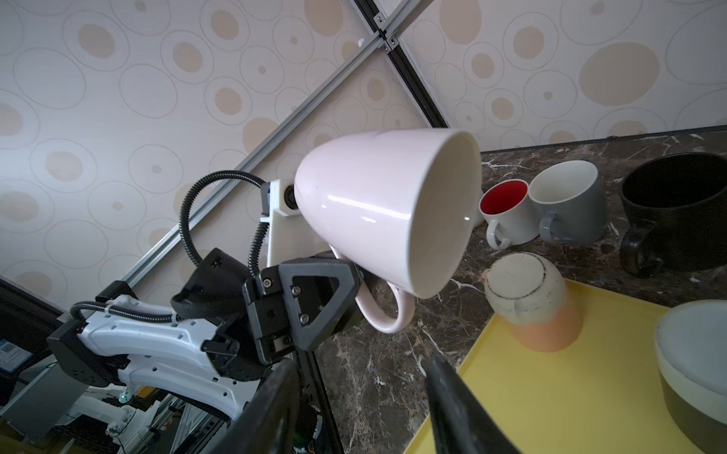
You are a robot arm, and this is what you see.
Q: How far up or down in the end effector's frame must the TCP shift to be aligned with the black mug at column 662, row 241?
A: 55 millimetres down
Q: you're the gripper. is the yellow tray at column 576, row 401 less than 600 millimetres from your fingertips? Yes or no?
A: yes
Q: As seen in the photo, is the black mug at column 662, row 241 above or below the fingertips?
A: above
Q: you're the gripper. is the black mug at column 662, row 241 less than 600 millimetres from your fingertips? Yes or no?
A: yes
